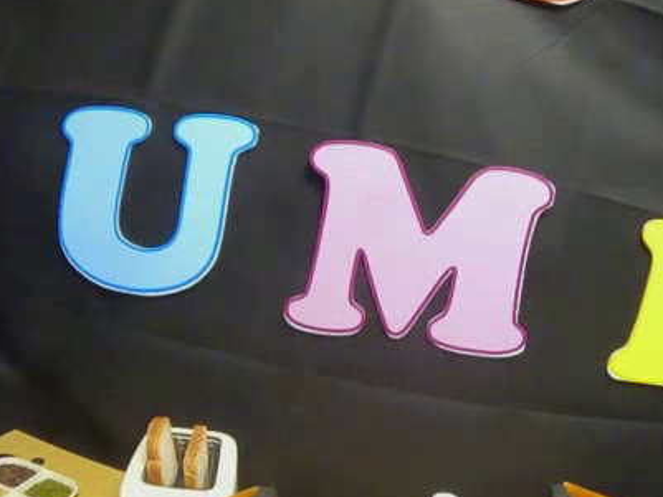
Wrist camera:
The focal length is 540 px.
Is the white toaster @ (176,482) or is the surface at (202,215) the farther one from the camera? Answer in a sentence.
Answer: Comparing the white toaster @ (176,482) with the surface at (202,215), the object at greater depth is the surface at (202,215).
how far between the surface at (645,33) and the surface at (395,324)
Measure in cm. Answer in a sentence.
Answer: As the crow flies, the surface at (645,33) to the surface at (395,324) is 66.1 cm.
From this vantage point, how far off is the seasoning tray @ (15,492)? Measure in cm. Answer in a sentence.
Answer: The seasoning tray @ (15,492) appears at a camera distance of 58.4 cm.
